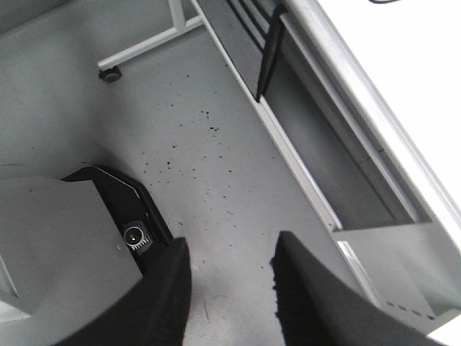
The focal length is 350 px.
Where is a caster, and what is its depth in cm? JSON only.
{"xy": [111, 75], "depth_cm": 112.4}
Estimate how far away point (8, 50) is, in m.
1.162
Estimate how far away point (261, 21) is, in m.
0.493
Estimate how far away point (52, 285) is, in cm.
60.4
